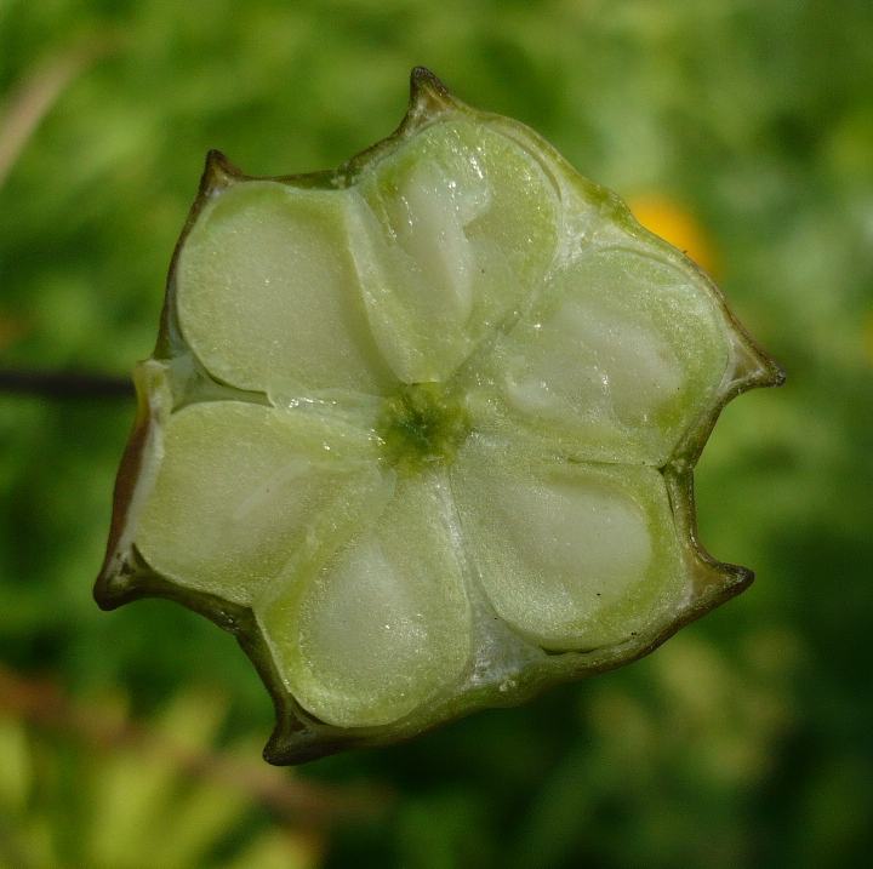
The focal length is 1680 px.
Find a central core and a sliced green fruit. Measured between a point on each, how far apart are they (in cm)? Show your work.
Central core: at (423, 426), depth ≈ 4.7 cm
Sliced green fruit: at (426, 429), depth ≈ 4.7 cm
Difference across the image ≈ 0.0 cm
Depth difference = 4.7 - 4.7 = 0.0 cm
Straight-line distance = √(difference across the image² + depth difference²) = √(0.0² + 0.0²) = 0.0 cm
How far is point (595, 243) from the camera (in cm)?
4.7
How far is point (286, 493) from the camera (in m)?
0.047
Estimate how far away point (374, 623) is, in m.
0.047
